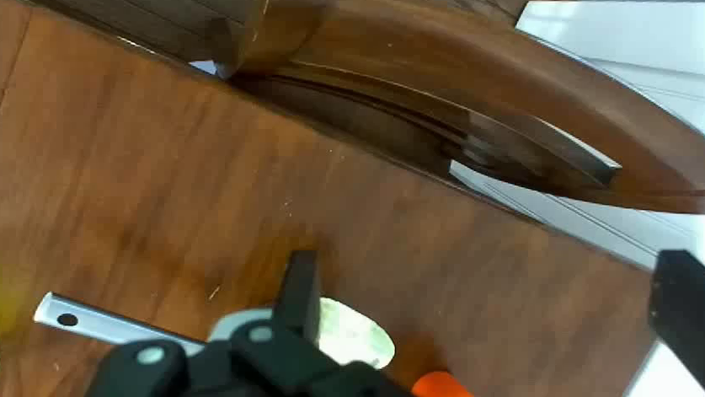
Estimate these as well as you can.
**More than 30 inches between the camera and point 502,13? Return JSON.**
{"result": true}

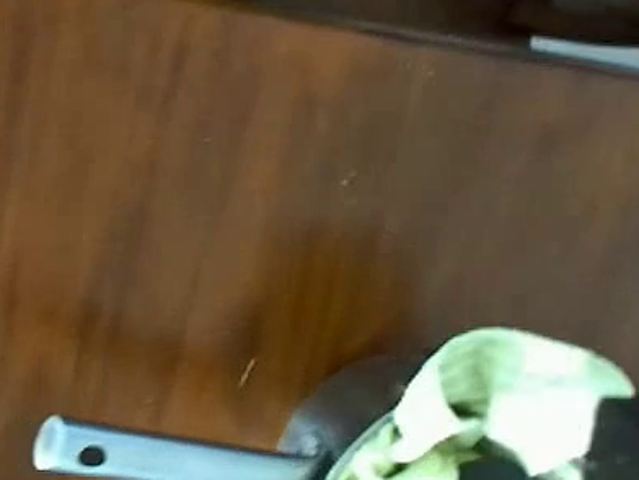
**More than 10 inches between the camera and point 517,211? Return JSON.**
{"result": true}

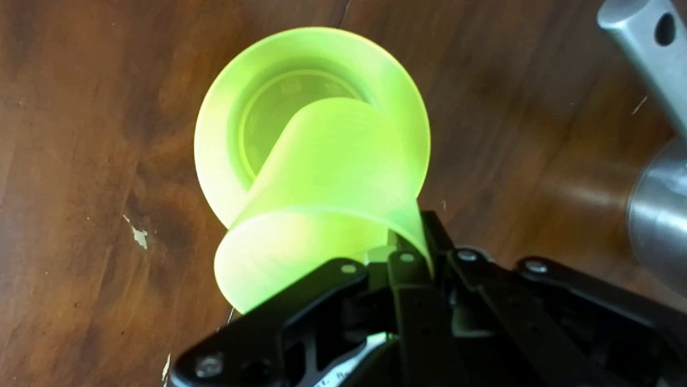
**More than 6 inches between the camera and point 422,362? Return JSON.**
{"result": false}

